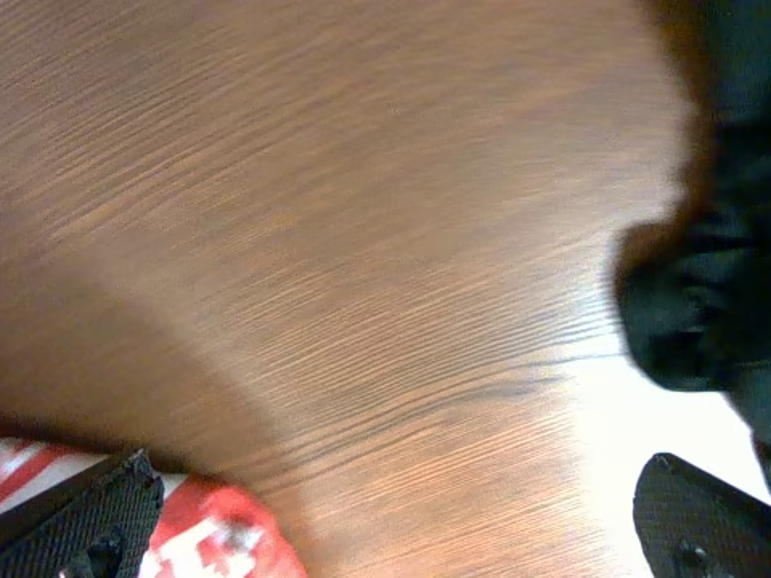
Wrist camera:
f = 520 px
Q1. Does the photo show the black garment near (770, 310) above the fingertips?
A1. yes

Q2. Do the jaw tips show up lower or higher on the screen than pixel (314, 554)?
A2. higher

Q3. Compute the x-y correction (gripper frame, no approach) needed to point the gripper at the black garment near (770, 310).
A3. right 6.6 inches, down 1.4 inches

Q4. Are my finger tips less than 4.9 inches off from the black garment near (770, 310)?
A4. no

